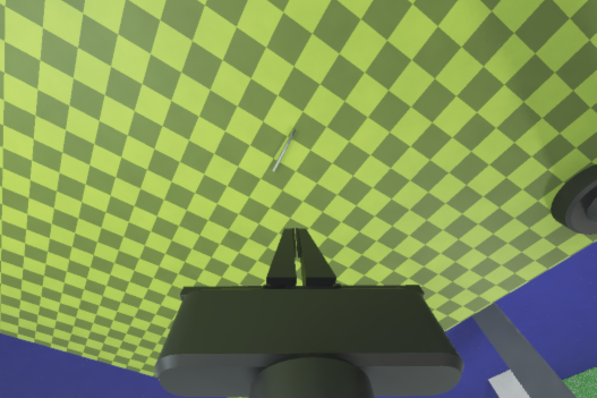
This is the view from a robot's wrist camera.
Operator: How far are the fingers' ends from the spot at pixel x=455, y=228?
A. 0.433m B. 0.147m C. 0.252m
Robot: C.
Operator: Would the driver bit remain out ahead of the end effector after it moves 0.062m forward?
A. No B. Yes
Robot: B.
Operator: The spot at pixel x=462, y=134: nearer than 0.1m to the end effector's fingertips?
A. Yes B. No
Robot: B.
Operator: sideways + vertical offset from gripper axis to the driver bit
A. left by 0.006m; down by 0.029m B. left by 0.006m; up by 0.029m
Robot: B.
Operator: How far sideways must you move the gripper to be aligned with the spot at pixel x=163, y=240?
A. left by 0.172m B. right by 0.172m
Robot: A.
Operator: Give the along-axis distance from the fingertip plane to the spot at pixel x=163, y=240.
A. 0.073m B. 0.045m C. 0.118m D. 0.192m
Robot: C.
